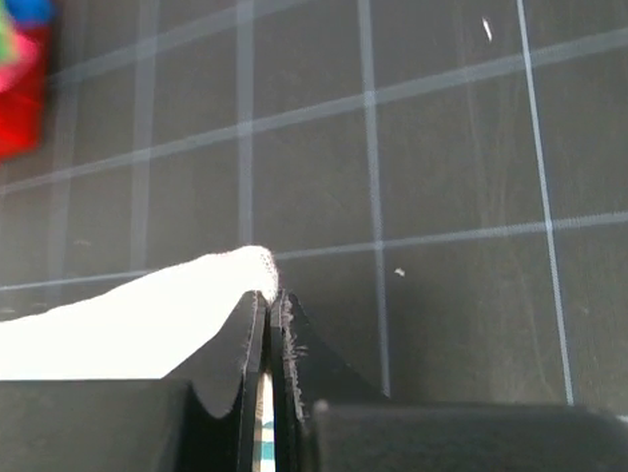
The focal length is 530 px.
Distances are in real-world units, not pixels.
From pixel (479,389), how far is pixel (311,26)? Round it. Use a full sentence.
In the real scene, pixel (479,389) and pixel (311,26) are separated by 0.28 metres, point to point.
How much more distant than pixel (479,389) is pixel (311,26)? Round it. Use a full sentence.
Pixel (311,26) sits deeper in the scene than pixel (479,389), by 0.09 metres.
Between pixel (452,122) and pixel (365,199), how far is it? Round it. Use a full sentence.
Pixel (365,199) and pixel (452,122) sit about 0.07 metres from each other.
